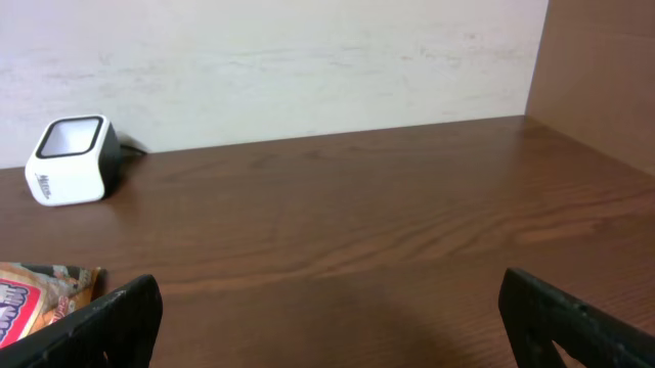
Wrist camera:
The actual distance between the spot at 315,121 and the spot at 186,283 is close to 377 millimeters.
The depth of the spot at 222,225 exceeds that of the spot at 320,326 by 122 millimeters.
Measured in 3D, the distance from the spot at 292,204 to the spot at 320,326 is 185 millimeters.
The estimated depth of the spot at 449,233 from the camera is 371 millimeters.
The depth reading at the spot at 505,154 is 533 millimeters.
